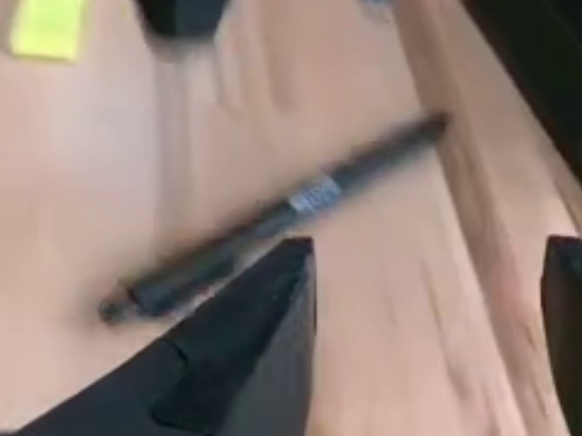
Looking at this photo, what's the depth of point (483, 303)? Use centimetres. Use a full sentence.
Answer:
From the lens, point (483, 303) is about 24.4 cm away.
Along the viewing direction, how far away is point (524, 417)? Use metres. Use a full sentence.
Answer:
From where the picture was taken, point (524, 417) is about 0.222 m away.
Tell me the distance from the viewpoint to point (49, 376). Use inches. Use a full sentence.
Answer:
From the lens, point (49, 376) is about 8.2 in away.
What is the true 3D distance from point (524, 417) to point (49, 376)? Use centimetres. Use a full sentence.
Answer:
The distance of point (524, 417) from point (49, 376) is about 12.7 cm.
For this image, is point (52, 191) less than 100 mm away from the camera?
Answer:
No
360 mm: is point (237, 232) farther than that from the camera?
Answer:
No
